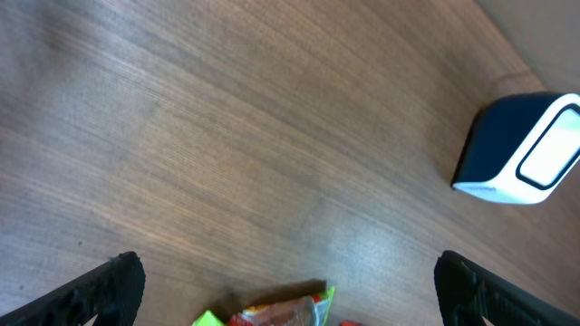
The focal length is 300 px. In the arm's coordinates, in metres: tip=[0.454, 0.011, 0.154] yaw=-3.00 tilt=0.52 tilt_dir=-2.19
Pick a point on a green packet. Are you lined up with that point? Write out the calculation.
Green packet: pixel (319, 311)
Where the gripper would land: (216, 186)
Error right in the picture ~ 0.092 m
Error up in the picture ~ -0.121 m
Picture right, in the arm's axes = (cos(yaw), sin(yaw)) = (cos(-3.00), sin(-3.00)) = (-0.990, -0.141)
Picture up, in the arm's axes = (-sin(yaw), cos(yaw)) = (0.141, -0.990)
Move = error right * picture right + error up * picture up = 0.092 * (-0.990, -0.141) + (-0.121) * (0.141, -0.990) = (-0.108, 0.107) m
New position = tip + move = (0.454, 0.011) + (-0.108, 0.107) = (0.346, 0.118) m
Distance to move = sqrt((-0.108)**2 + 0.107**2) = 0.152 m
Lined up (within 0.02 m)? 0.152 >= 0.02, so no
